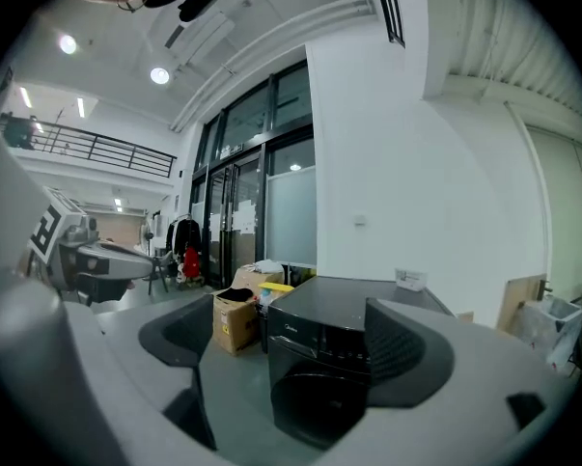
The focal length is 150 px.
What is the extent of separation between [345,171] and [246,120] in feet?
7.985

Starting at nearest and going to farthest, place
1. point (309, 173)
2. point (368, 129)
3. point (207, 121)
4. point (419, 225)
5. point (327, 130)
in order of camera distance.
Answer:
point (419, 225), point (368, 129), point (327, 130), point (309, 173), point (207, 121)

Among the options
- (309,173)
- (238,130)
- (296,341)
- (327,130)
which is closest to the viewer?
(296,341)

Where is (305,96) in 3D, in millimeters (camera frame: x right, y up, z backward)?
(217, 2068, -1706)

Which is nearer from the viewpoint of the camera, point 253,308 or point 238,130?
point 253,308

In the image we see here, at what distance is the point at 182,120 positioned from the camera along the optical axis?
2.844 meters

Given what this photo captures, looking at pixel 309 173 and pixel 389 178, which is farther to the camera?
pixel 309 173

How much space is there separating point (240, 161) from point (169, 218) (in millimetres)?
2854

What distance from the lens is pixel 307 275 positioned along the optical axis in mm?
1773

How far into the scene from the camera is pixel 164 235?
3.497 m

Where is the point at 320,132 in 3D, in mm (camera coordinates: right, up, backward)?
(296, 996, -1252)

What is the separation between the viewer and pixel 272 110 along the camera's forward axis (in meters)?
1.989

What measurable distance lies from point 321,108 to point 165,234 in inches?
189.66

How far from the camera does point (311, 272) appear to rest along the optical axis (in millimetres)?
1750

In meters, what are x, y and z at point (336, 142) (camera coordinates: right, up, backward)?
(0.422, 0.843, -1.184)

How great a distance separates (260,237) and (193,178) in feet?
8.584

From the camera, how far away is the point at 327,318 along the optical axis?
1.252 feet

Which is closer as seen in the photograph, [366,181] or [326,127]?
[366,181]

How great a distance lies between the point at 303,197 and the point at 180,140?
4547mm

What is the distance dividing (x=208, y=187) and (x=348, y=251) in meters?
2.819

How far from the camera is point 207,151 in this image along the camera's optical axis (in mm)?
2990

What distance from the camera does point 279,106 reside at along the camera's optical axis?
6.497ft

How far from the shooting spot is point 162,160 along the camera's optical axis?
3046 millimetres
